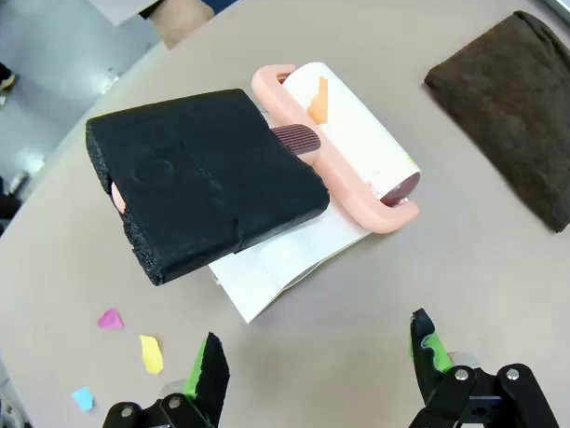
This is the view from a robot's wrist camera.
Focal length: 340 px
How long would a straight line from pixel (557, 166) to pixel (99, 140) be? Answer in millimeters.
around 308mm
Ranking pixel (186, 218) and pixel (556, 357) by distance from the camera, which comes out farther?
pixel (556, 357)
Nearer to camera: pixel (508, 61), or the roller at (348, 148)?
the roller at (348, 148)
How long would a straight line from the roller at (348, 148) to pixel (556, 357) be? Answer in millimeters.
around 237mm
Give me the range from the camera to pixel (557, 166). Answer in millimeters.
around 207mm
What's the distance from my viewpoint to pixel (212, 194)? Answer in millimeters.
around 132mm
